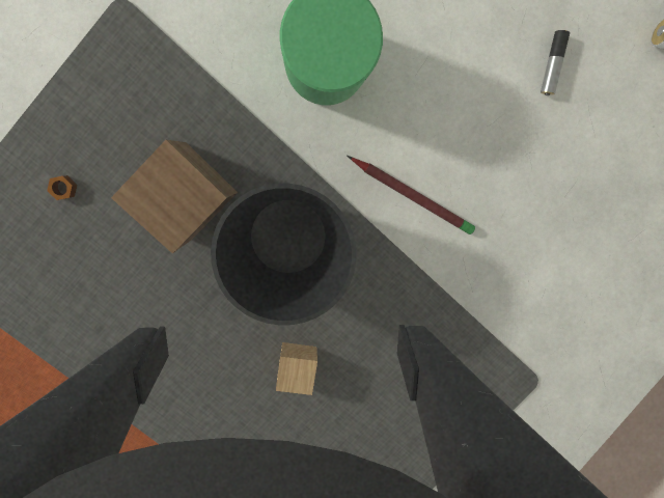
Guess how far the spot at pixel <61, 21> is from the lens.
About 0.331 meters.
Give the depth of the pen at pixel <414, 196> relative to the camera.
It's 0.360 meters away.
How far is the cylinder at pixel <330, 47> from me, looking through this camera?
Roughly 0.276 meters.
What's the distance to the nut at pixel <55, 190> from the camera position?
It's about 0.346 meters away.
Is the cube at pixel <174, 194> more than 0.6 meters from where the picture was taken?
No
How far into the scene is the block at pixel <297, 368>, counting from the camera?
That's 0.358 meters.
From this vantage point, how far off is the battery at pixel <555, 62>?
The depth is 0.346 meters.
